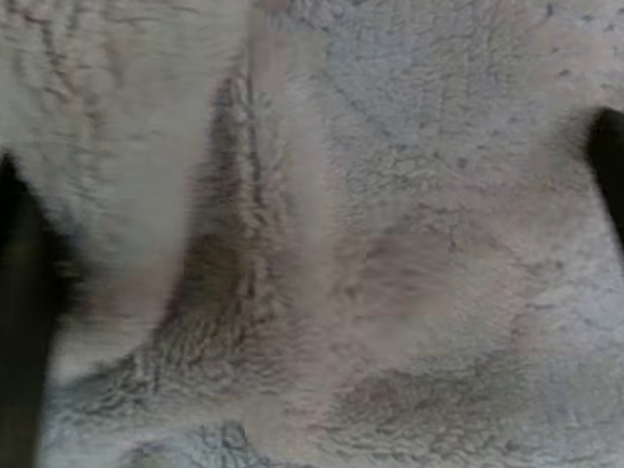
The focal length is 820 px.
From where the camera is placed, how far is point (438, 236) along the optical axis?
12.1cm

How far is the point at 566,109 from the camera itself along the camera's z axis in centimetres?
11.4

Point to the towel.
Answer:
(438, 89)

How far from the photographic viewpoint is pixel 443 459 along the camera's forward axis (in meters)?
0.135

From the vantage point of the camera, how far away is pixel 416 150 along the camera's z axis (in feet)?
0.379

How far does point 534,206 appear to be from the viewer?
0.120m

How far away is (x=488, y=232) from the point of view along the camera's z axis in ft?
0.399

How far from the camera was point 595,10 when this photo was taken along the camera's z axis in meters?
0.110
